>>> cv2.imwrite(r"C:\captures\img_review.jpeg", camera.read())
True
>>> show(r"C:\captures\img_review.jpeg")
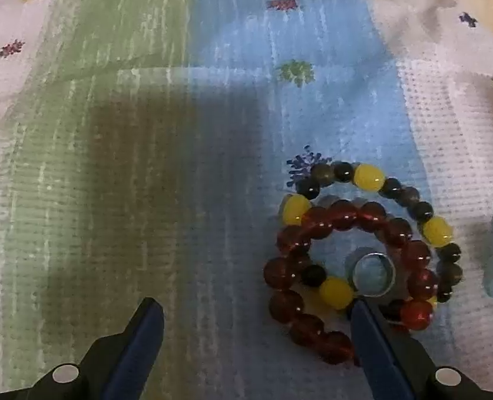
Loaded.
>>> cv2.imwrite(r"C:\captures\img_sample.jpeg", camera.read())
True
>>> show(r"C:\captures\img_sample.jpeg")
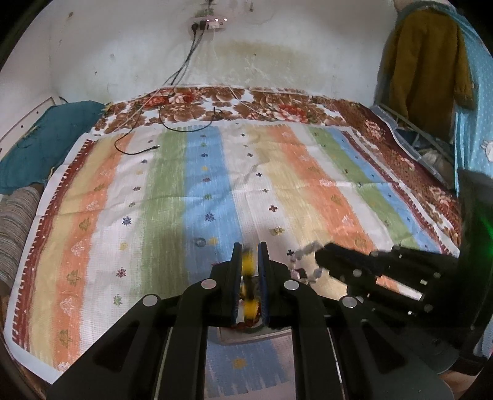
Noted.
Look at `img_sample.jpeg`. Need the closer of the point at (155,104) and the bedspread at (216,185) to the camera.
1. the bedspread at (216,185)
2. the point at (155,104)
1

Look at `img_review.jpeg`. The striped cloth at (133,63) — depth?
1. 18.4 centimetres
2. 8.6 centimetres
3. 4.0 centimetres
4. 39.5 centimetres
1

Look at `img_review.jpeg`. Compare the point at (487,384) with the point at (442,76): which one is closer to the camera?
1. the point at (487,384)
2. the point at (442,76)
1

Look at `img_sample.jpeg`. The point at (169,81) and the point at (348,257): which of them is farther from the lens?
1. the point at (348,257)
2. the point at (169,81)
2

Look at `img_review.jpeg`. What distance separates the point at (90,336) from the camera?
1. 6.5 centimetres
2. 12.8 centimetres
2

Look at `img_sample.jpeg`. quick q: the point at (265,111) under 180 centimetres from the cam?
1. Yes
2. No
1

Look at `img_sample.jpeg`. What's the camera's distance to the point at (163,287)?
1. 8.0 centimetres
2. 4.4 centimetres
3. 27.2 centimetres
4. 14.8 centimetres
3

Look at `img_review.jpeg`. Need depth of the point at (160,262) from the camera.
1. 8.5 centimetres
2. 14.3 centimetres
2

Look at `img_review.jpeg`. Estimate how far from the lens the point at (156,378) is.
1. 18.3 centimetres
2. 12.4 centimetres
2

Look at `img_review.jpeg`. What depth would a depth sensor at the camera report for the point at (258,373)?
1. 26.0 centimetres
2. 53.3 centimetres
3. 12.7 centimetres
3

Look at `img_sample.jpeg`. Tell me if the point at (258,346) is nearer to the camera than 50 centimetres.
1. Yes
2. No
1

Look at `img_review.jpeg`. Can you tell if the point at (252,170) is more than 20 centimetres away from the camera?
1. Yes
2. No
2

